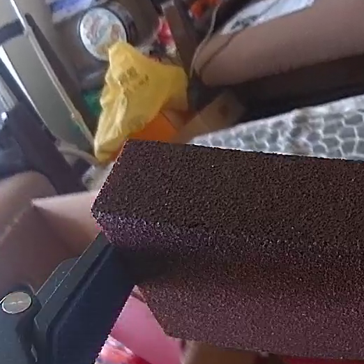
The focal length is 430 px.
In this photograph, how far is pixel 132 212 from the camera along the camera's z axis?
0.315 ft

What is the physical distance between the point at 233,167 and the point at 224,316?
1.71 inches

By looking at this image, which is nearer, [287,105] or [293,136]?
[293,136]

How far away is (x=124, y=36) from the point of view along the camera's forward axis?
1755 millimetres

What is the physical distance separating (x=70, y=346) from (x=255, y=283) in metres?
0.04

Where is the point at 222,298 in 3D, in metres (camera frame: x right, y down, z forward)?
(0.009, 0.030, 0.107)

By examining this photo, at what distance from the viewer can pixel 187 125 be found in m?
1.25

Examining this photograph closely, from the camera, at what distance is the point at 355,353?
11.5cm

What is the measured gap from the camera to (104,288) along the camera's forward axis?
0.327 ft

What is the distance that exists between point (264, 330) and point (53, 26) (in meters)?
2.08

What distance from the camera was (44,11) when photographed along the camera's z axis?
1.89 metres

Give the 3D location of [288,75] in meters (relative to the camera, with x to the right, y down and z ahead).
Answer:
(0.306, -0.308, 1.181)

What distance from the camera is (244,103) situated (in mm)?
1322

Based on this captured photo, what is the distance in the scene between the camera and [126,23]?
1.76m

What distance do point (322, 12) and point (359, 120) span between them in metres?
0.62

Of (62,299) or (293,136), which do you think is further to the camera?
(293,136)

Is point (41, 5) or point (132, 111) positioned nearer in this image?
point (132, 111)
